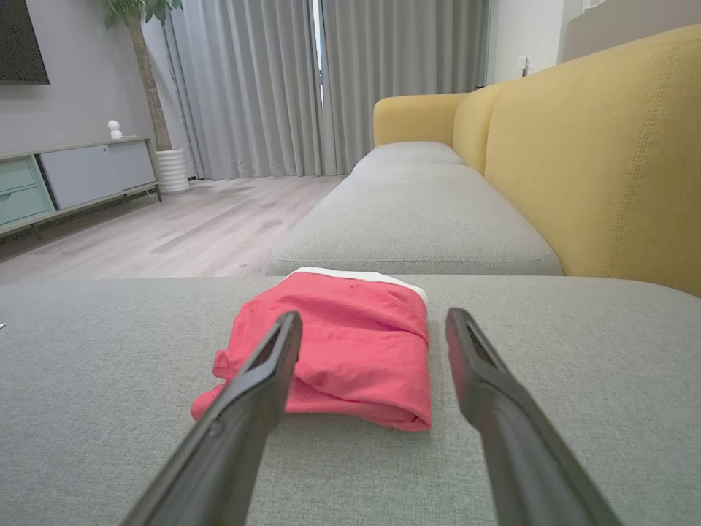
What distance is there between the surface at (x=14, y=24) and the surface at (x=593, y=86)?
3.04 metres
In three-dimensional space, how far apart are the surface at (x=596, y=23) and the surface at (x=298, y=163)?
2.95 metres
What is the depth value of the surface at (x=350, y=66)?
3.46 metres
